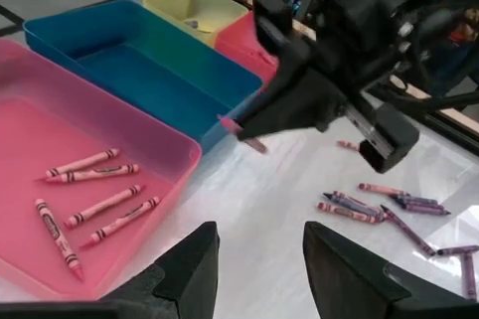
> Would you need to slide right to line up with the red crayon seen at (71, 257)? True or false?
false
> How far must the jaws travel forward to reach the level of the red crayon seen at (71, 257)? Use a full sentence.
The axial distance from the jaws to the red crayon seen at (71, 257) is 136 mm.
